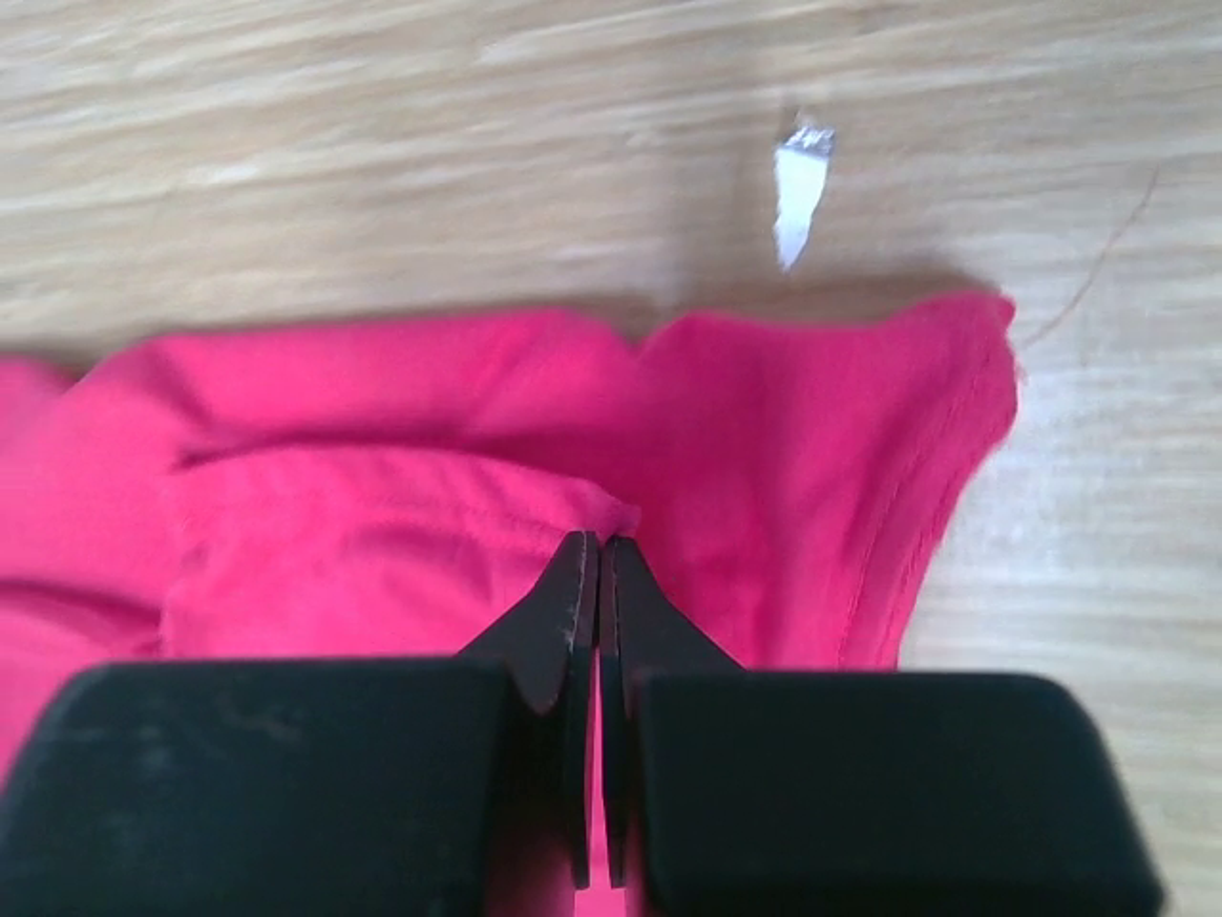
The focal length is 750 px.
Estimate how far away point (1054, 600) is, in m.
0.169
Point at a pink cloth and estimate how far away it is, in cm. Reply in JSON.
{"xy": [340, 488], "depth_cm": 19.3}
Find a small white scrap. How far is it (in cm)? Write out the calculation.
Location: (804, 153)
Edge pixels: (780, 264), (808, 124)
Size in the image = √((808 - 780)² + (264 - 124)²) = 143 px
True size ≈ 2.8 cm
Distance from the camera = focal length · true size / size in the image = 750 · 2.8 / 143 = 14.7 cm
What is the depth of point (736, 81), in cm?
15.0
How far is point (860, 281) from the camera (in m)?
0.157
